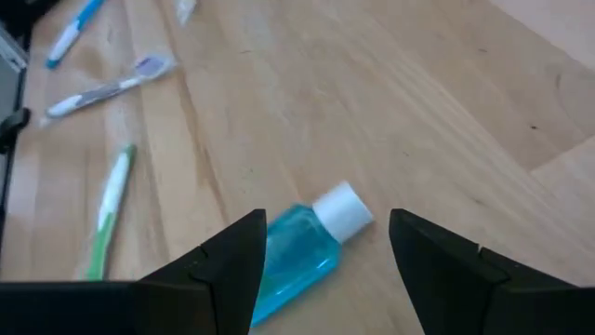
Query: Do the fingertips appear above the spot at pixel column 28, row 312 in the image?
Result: Yes.
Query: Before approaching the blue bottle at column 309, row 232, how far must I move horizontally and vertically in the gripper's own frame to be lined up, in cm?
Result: Left: 0.6 cm / down: 2.2 cm.
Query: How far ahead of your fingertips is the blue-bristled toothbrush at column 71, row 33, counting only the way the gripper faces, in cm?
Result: 32.1 cm.
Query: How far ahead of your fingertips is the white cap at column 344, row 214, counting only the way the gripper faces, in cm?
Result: 2.6 cm.
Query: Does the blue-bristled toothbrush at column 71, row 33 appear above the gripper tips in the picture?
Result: Yes.
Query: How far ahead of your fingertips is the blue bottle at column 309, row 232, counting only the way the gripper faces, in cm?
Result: 2.7 cm.
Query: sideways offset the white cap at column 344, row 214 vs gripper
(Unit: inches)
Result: Right: 0.4 in.
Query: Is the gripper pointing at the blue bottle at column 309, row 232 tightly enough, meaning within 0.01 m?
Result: No.
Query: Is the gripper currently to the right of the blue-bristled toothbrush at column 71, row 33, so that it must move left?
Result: Yes.
